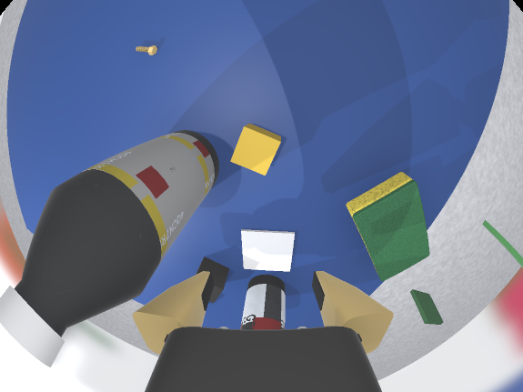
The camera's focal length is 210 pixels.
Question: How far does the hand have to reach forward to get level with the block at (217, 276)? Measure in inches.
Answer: 2.4 inches.

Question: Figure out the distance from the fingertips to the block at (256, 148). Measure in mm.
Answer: 96 millimetres.

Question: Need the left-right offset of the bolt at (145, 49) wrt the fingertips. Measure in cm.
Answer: Left 9.9 centimetres.

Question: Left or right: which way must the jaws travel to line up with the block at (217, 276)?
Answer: Left.

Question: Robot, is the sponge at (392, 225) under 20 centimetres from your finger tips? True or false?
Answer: True.

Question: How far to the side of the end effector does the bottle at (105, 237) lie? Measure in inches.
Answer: Left 2.1 inches.

